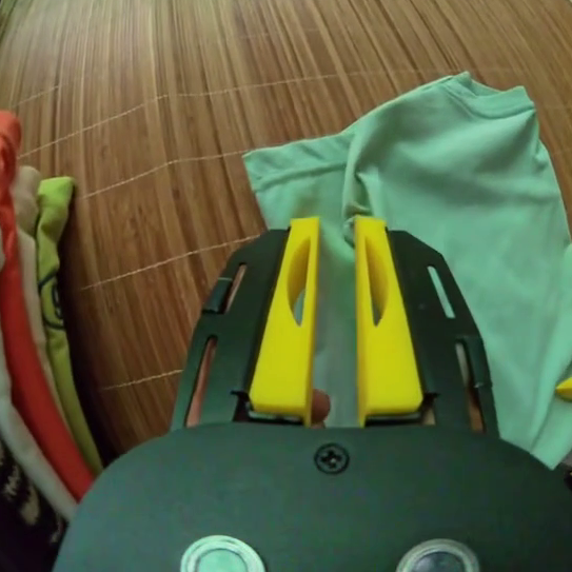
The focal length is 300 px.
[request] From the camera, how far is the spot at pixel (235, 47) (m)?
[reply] 0.236 meters
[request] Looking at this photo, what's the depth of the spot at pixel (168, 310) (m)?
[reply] 0.229 meters
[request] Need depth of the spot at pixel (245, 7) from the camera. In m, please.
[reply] 0.237 meters
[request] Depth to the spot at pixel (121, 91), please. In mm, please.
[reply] 224 millimeters
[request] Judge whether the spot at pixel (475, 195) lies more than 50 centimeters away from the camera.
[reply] no
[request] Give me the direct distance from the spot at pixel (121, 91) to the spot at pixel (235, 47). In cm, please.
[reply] 12.2 centimeters
